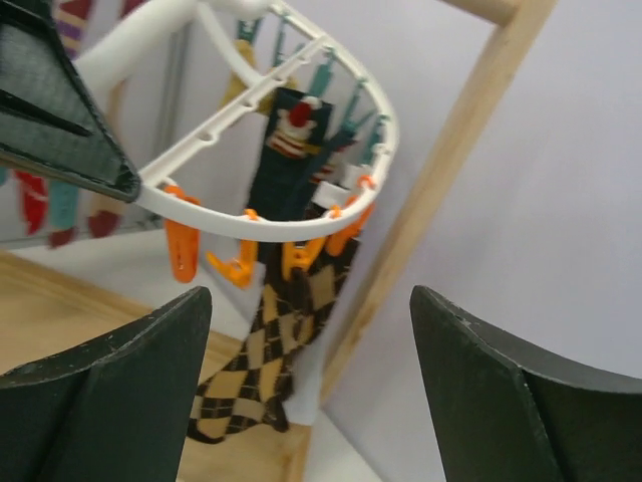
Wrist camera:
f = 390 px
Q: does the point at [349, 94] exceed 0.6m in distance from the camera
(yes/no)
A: no
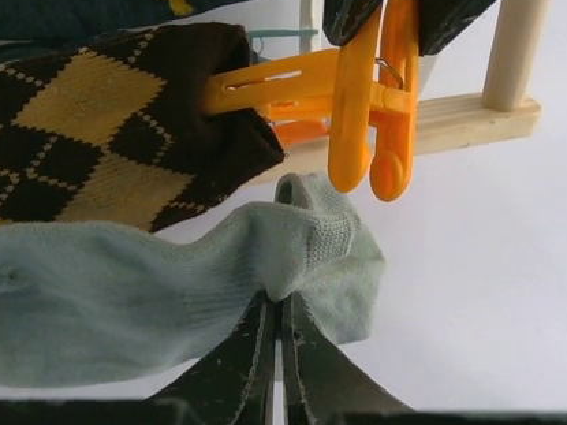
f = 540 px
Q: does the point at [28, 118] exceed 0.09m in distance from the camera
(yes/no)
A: yes
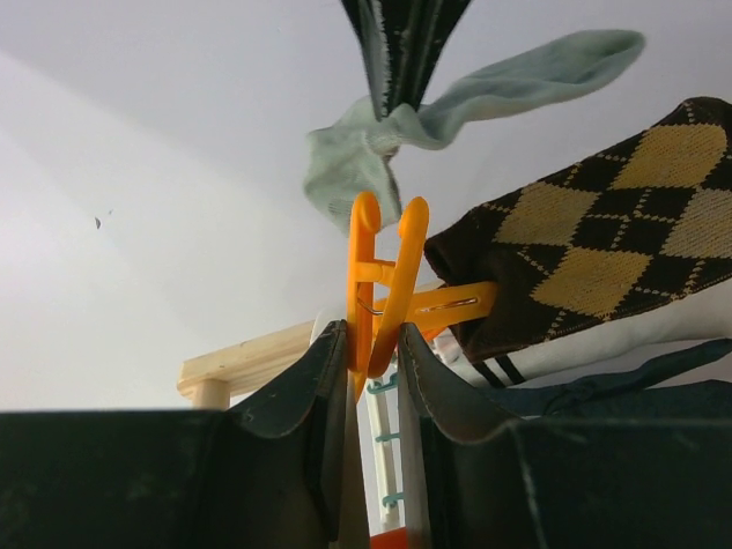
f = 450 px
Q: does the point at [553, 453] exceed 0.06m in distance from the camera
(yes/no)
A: no
